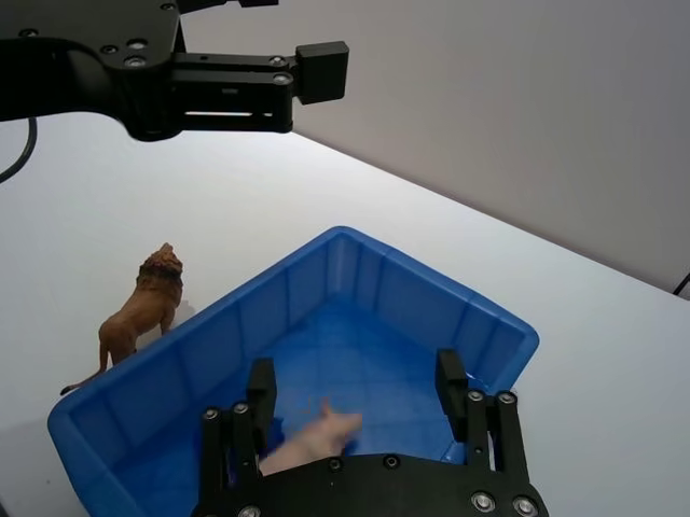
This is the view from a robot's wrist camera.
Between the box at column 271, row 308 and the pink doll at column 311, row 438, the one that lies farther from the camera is the box.
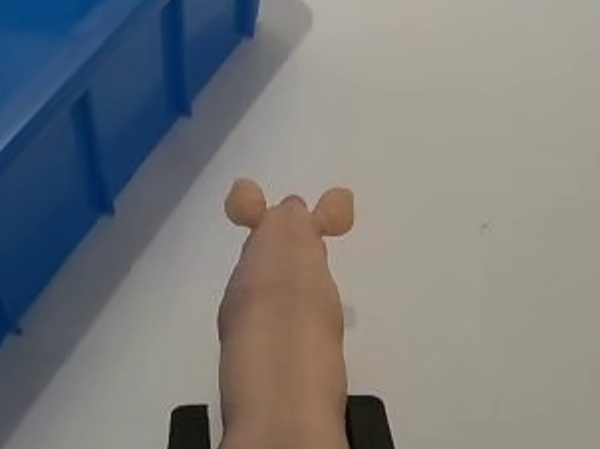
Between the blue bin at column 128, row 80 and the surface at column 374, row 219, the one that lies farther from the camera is the surface at column 374, row 219.
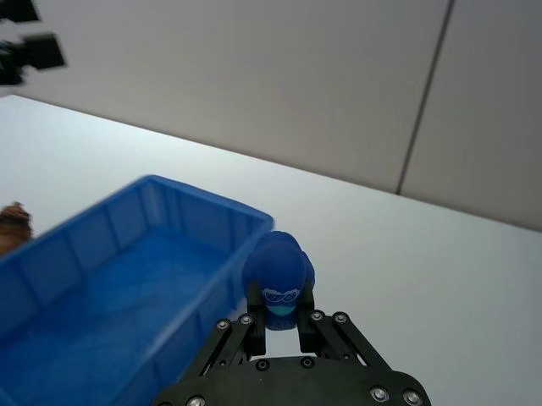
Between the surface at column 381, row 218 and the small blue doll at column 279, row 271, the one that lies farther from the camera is the surface at column 381, row 218.
